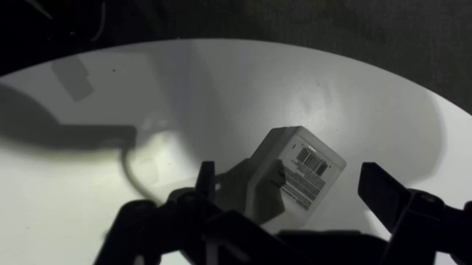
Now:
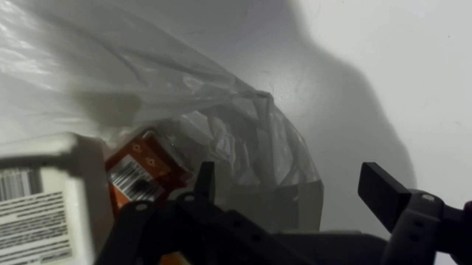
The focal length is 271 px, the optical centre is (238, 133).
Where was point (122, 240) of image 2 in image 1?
on the gripper
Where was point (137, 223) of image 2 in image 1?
on the gripper
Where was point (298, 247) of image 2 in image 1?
on the gripper
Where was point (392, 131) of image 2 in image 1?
out of view
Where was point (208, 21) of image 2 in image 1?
out of view
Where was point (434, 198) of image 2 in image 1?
on the gripper
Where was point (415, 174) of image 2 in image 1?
out of view
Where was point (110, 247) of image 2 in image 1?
on the gripper
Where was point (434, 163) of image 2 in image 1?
out of view
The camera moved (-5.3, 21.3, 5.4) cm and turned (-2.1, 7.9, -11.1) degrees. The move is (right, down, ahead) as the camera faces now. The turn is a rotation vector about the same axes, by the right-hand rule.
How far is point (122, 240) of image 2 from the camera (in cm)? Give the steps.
In image 1: it moves with the camera, so can't triangulate
Depth ≈ 8.9 cm
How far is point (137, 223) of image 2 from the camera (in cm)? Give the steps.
In image 1: it moves with the camera, so can't triangulate
Depth ≈ 9.7 cm
